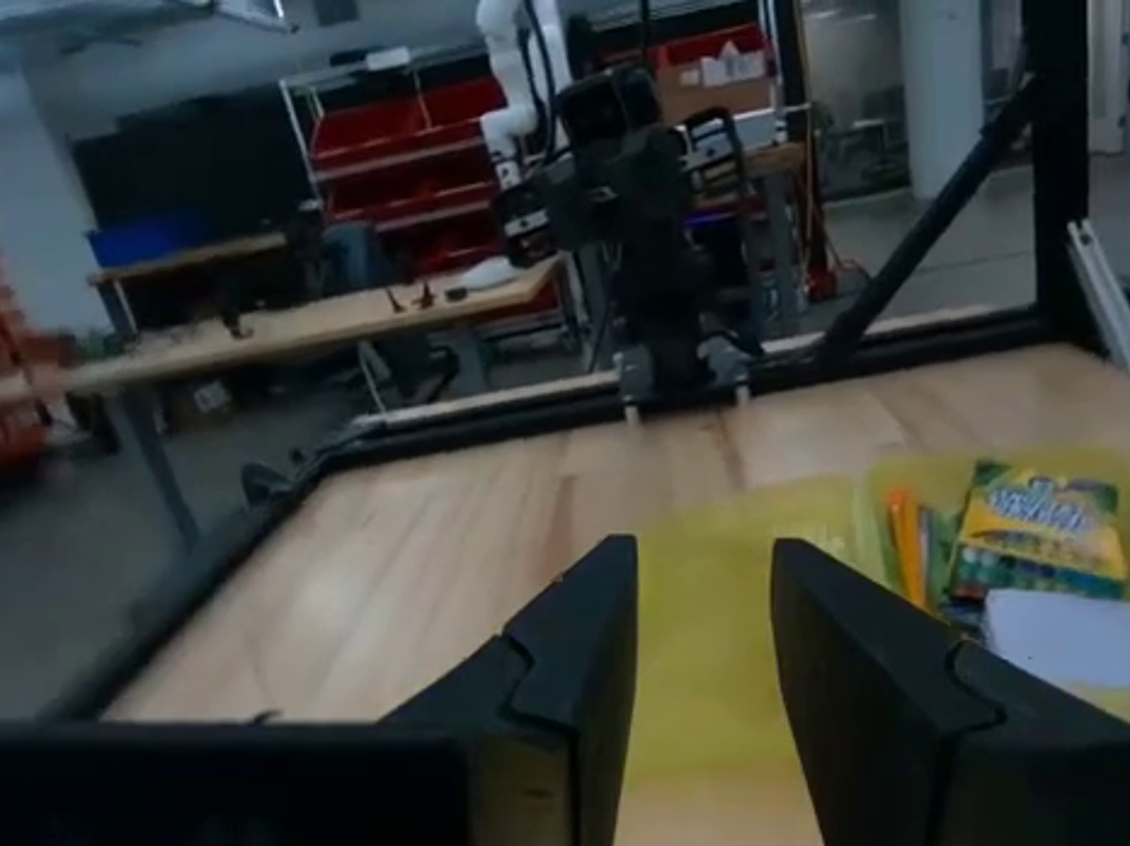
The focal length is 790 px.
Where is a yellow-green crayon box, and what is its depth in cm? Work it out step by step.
Pixel: (1041, 519)
Edges: (961, 529), (1116, 529)
Size in pixels = 1116 - 961 = 155 px
True size: about 7.6 cm
Depth = focal length * true size / size in pixels = 790 * 7.6 / 155 = 38.7 cm
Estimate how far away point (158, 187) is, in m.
4.75
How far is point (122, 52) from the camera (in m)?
4.67
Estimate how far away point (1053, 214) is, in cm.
69.7
